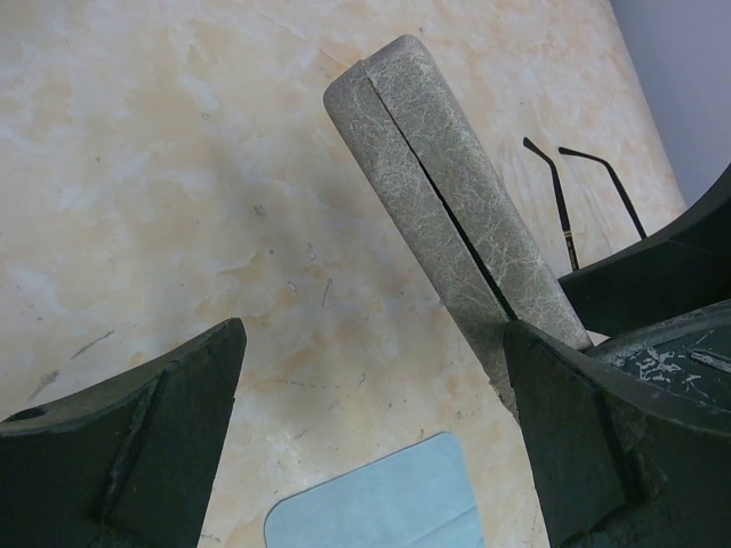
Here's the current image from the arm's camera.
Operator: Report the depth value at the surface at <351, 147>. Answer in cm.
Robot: Estimated at 13.9 centimeters.
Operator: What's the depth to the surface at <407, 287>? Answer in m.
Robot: 0.301 meters from the camera.
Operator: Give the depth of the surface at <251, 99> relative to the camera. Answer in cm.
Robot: 27.3 centimeters or so.
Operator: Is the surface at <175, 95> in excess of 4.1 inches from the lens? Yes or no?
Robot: yes
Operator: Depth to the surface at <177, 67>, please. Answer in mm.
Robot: 251 millimeters from the camera.
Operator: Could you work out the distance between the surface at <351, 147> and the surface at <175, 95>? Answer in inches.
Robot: I'd say 6.3 inches.
